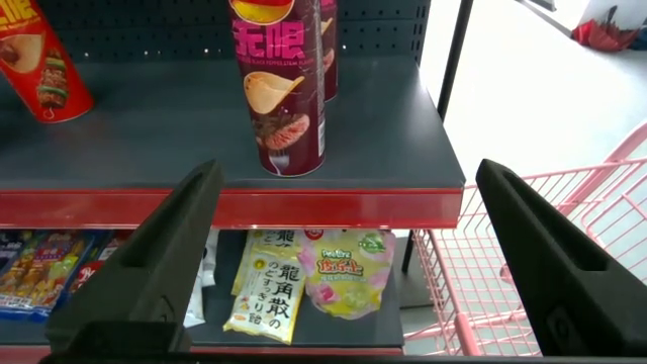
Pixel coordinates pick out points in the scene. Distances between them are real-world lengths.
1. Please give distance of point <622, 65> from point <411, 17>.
3.042 m
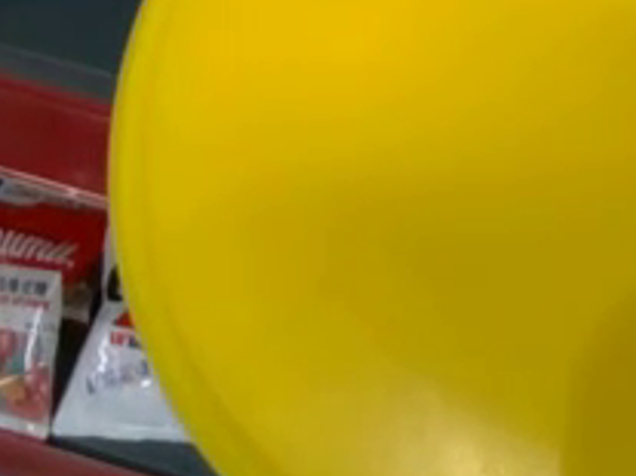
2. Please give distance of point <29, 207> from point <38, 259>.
0.055 m
